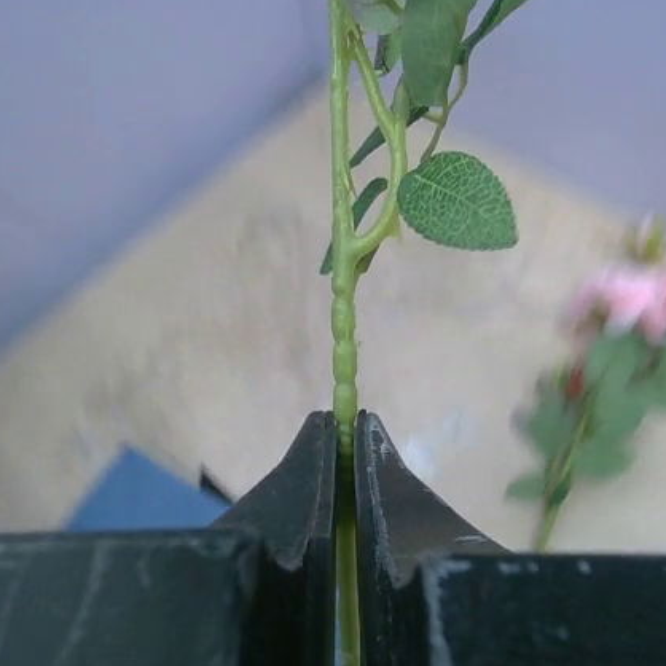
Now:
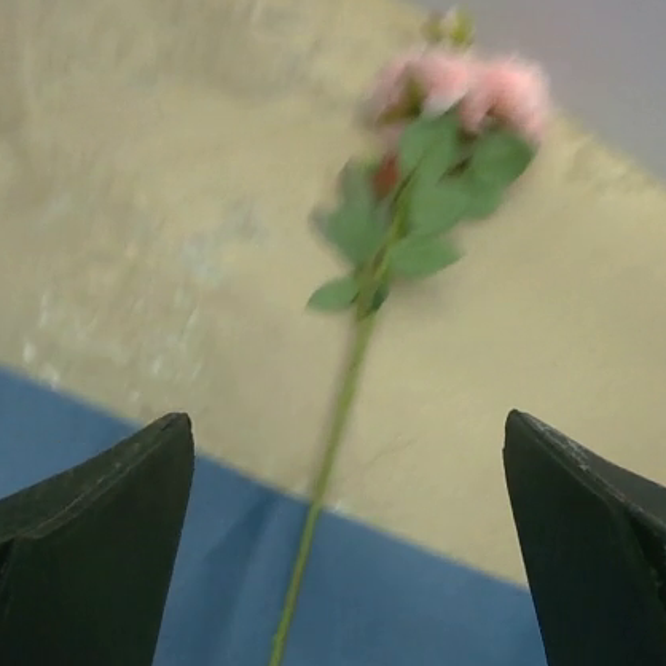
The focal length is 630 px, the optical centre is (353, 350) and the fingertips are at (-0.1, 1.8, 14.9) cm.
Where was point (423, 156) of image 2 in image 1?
[606, 368]
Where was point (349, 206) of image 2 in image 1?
[544, 406]
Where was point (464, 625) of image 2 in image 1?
out of view
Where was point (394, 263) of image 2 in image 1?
[576, 465]
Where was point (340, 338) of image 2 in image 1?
[532, 521]
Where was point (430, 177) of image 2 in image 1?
[616, 384]
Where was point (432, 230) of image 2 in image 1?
[616, 431]
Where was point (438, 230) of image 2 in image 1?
[623, 431]
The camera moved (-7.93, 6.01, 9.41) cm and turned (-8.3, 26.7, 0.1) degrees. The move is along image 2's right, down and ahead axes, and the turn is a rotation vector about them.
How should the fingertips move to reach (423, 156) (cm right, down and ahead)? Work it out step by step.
Match in image 1: (606, 368)
Lens distortion: small
Corrected for the turn = (606, 368) rotated by (8.3, -26.7, -0.1) degrees = (300, 277)
Shift in x = 300 - 423 = -123 px
Pixels from centre = 300 - 353 = -53 px
Depth = (focal length * move right - pixels from centre * move ahead) / shift = (630 * (-7.93) - (-53) * 9.41) / (-123) = (-4995.9 - (-498.73)) / (-123) = -4497.17 / (-123) = 36.6 cm
Right of the camera = (x - centre x) * depth / focal length = (423 - 353) * 36.6 / 630 = 4.1 cm
Down from the camera = (y - centre y) * depth / focal length = (156 - 350) * 36.6 / 630 = -11.3 cm
Offset = (right, down, depth) - fingertips = (4.1, -11.3, 36.6) - (-0.1, 1.8, 14.9) = (4.2, -13.1, 21.7) cm
Between the fingers? no
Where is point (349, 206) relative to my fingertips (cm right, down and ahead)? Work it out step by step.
Match in image 1: (544, 406)
Lens distortion: small
Corrected for the turn = (544, 406) rotated by (8.3, -26.7, -0.1) degrees = (243, 313)
Shift in y = 313 - 206 = 107 px
Pixels from centre = 313 - 350 = -37 px
Depth = (focal length * move down - pixels from centre * move ahead) / shift = (630 * 6.01 - (-37) * 9.41) / 107 = (3786.3 - (-348.17)) / 107 = 4134.47 / 107 = 38.6 cm
Right of the camera = (x - centre x) * depth / focal length = (349 - 353) * 38.6 / 630 = -0.2 cm
Down from the camera = (y - centre y) * depth / focal length = (206 - 350) * 38.6 / 630 = -8.8 cm
Offset = (right, down, depth) - fingertips = (-0.2, -8.8, 38.6) - (-0.1, 1.8, 14.9) = (-0.1, -10.6, 23.7) cm
Between the fingers? no
